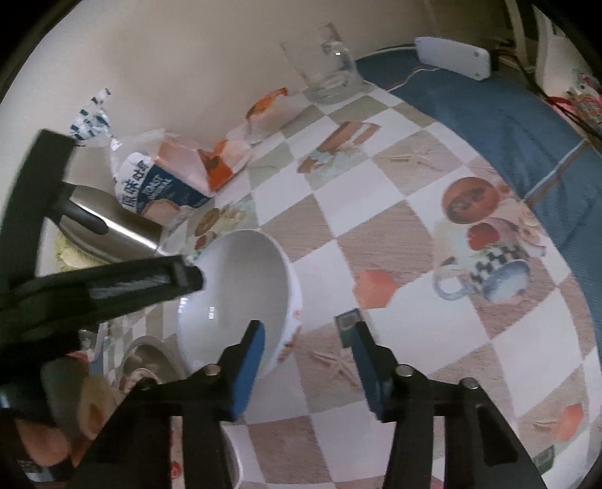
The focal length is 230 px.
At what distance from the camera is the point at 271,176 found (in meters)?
0.262

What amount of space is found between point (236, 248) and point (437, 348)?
160 mm

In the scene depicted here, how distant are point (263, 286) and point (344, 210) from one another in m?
0.094

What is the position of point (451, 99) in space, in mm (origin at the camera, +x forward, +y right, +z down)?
(172, 167, -190)

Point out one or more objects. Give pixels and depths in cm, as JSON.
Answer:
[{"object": "glossy white ceramic bowl", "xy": [241, 286], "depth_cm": 18.1}]

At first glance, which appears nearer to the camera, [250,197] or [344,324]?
[344,324]

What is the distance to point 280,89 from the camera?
287 mm

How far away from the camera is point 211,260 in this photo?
0.181m

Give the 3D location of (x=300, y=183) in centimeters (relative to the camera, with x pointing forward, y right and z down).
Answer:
(23.2, -0.5, -8.6)

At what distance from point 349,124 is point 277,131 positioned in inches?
4.79

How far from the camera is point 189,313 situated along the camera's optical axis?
0.174m

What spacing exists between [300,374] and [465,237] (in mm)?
157

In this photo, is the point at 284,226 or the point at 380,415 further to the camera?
the point at 284,226

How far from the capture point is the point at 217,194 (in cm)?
31.5

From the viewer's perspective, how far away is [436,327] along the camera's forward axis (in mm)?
126

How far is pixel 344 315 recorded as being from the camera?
16.2cm

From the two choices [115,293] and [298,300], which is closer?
[115,293]

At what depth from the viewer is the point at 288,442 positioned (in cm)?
14.1
